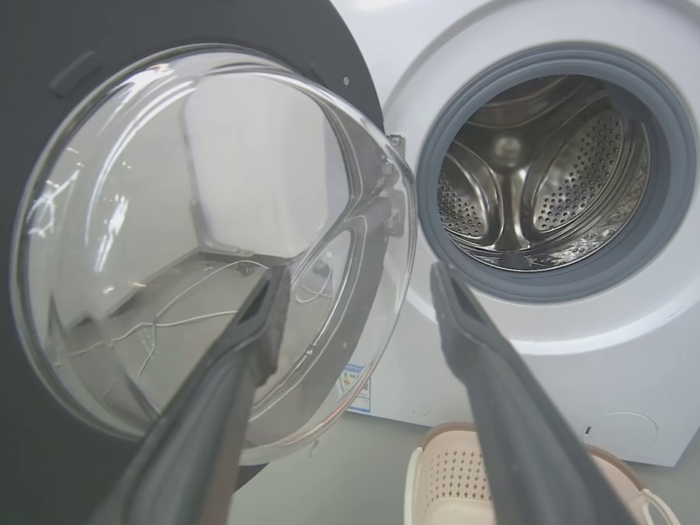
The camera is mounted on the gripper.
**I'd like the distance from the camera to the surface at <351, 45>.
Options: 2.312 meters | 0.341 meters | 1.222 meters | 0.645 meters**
0.341 meters

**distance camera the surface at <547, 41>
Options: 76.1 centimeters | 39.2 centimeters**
39.2 centimeters

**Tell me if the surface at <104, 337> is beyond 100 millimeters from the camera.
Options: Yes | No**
Yes

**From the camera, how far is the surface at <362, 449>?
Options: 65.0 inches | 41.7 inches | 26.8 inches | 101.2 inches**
26.8 inches

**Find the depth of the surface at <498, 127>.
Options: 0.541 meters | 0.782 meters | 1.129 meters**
0.782 meters

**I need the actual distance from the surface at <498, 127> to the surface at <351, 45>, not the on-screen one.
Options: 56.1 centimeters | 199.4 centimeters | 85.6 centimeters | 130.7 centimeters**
56.1 centimeters

